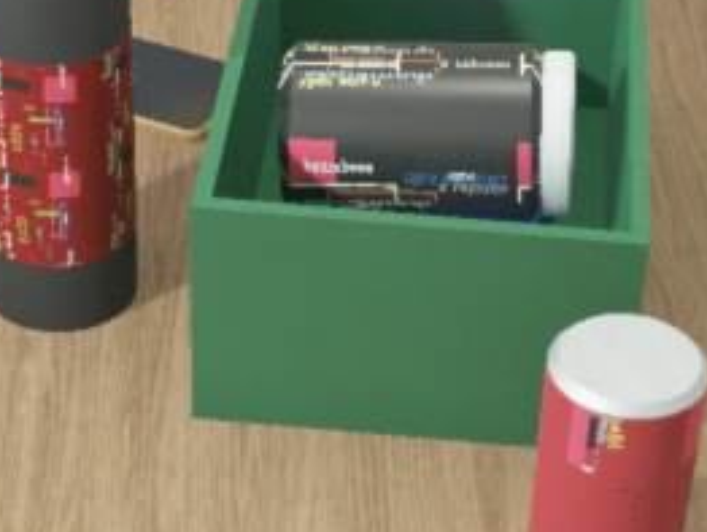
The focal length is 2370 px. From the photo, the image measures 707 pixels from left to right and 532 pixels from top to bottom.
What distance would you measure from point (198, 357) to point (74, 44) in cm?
15.1

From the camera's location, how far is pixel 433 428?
43.17 inches

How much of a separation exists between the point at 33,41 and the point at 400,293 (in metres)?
0.196

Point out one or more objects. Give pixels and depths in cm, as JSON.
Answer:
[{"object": "jar", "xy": [427, 128], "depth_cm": 110.8}, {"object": "can", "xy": [613, 465], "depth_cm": 94.9}]

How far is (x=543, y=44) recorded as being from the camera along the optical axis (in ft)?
4.294

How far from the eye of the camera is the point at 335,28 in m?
1.315

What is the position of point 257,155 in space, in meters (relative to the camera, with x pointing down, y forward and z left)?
(-0.057, 1.242, 0.050)

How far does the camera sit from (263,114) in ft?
4.116

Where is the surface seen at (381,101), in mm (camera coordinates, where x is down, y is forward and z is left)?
(-77, 1112, -13)

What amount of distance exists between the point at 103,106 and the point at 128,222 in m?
0.075

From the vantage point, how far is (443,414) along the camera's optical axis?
1.091m

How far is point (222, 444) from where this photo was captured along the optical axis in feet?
3.583

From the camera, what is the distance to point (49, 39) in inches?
41.64

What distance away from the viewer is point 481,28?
130.6 centimetres

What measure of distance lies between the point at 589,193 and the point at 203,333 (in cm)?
27.8
